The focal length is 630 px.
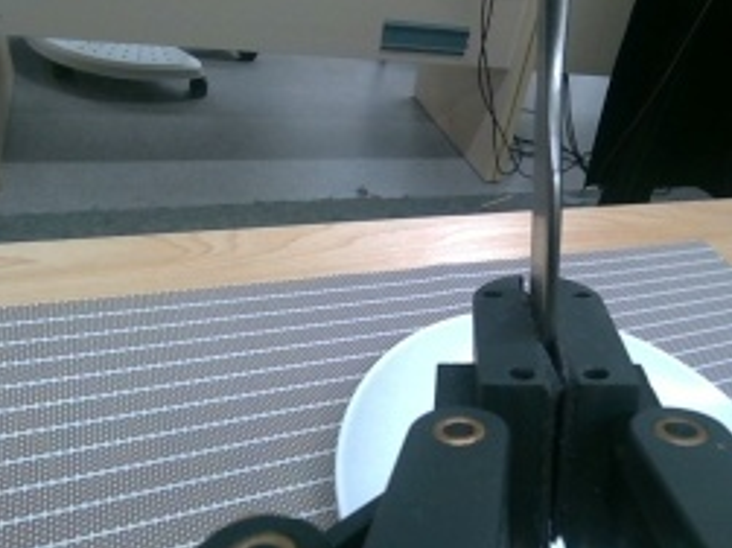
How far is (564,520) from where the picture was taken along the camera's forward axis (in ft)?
0.259

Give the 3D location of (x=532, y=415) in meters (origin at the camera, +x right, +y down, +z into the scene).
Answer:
(0.021, 0.017, 0.076)

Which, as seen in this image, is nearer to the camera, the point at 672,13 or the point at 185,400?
the point at 185,400

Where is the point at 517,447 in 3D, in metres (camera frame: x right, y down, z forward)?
(0.019, 0.022, 0.077)

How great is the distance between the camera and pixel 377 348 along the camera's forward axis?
12.40 inches

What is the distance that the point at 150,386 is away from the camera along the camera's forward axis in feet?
0.924

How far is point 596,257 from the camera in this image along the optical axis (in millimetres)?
410

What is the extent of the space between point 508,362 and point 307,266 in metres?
0.285

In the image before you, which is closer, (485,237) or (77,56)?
(485,237)

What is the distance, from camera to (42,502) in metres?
0.235

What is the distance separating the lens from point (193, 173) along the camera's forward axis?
5.144 feet

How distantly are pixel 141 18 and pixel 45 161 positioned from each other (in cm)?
43.2

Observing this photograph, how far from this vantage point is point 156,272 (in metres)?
0.341

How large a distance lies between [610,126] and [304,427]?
1.363 metres

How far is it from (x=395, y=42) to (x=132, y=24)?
534 mm

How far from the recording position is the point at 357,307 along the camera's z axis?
339 millimetres

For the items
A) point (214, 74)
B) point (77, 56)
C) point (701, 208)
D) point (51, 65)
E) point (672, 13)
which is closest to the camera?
point (701, 208)

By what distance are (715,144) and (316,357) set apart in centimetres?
145.4

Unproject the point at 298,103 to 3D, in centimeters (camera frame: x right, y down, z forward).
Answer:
(-19.3, -51.6, 197.9)

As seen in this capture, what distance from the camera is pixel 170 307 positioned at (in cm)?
32.2

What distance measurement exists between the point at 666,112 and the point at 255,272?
128.0 cm

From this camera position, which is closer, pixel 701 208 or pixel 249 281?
pixel 249 281

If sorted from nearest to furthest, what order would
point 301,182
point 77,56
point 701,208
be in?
1. point 701,208
2. point 301,182
3. point 77,56
